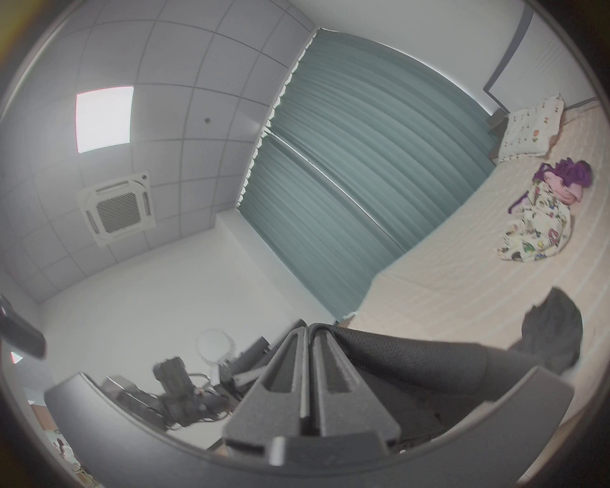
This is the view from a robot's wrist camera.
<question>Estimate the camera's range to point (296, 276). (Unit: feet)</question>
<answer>9.4 ft.</answer>
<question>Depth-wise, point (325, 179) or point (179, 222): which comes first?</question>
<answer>Point (325, 179).</answer>
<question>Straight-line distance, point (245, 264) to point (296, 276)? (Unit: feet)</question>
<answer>3.0 ft.</answer>
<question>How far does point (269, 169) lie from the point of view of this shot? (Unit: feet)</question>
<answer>7.8 ft.</answer>
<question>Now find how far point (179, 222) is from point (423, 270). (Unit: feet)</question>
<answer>10.4 ft.</answer>
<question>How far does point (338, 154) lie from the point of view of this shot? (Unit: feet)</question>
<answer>5.7 ft.</answer>
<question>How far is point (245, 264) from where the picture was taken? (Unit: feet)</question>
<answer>9.1 ft.</answer>
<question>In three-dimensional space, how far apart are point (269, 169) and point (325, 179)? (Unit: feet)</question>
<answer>3.1 ft.</answer>
